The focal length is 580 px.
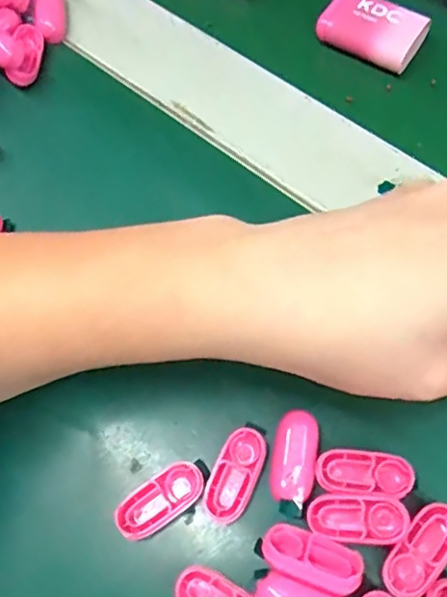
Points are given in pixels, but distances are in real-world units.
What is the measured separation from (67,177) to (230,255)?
0.142m

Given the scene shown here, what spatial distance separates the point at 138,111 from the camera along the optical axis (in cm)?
28.9

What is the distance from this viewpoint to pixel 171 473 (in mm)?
217

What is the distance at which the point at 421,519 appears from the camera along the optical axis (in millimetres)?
205

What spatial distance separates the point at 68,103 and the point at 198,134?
0.066 m

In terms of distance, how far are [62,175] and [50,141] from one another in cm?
1.7

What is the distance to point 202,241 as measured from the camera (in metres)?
0.186

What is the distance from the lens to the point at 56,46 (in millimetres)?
309

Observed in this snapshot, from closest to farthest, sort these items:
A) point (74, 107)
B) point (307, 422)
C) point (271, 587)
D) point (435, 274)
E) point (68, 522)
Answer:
point (435, 274) → point (271, 587) → point (307, 422) → point (74, 107) → point (68, 522)

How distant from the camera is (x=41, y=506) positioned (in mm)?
317

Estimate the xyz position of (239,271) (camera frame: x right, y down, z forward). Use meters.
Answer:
(0.005, -0.008, 0.176)

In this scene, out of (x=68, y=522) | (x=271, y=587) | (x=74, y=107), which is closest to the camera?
(x=271, y=587)

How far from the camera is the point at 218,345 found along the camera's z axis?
176mm

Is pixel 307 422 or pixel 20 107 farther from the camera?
pixel 20 107

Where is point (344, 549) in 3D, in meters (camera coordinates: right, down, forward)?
(0.042, 0.086, 0.202)

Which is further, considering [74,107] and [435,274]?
[74,107]

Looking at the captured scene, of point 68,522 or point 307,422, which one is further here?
point 68,522

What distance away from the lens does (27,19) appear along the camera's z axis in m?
0.310

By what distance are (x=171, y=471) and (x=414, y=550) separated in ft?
0.294

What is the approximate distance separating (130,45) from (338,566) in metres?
0.255

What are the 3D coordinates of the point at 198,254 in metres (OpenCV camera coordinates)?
(-0.008, -0.014, 0.182)

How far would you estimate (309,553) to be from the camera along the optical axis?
0.666 feet

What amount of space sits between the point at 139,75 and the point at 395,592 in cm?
26.0
